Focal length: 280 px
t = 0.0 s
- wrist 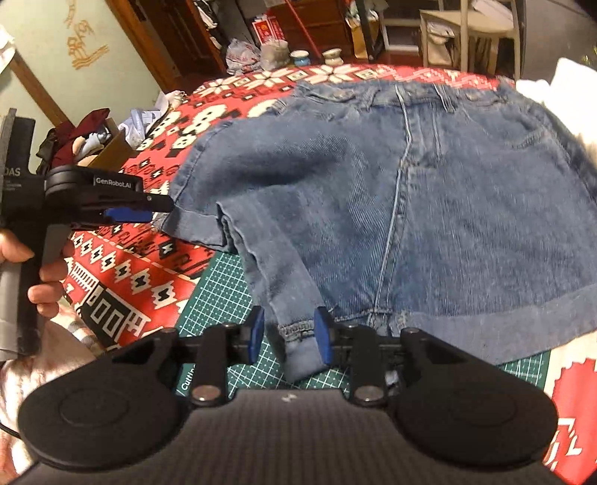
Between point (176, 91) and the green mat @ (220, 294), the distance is 167.6 cm.
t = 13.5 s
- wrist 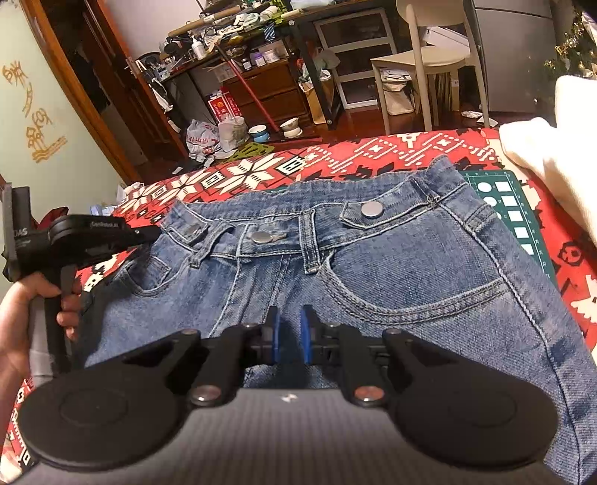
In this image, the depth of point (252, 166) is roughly 36.0 cm.
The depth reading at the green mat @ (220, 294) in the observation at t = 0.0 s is 22.3 cm.
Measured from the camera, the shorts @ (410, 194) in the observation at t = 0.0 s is 20.7 cm away.
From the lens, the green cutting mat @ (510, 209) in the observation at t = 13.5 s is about 16.0 cm away.
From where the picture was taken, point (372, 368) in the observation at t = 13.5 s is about 6.4 cm away.
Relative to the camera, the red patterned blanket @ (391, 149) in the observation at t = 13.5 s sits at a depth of 27.6 cm.
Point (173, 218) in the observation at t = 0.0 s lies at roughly 28.5 cm from the camera.
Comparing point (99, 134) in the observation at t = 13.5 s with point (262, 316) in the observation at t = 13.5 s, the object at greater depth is point (99, 134) in the observation at t = 13.5 s.
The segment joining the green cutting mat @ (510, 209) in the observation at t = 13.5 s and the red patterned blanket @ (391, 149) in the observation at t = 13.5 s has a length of 15.1 cm.
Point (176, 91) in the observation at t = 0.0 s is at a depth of 141.5 cm.
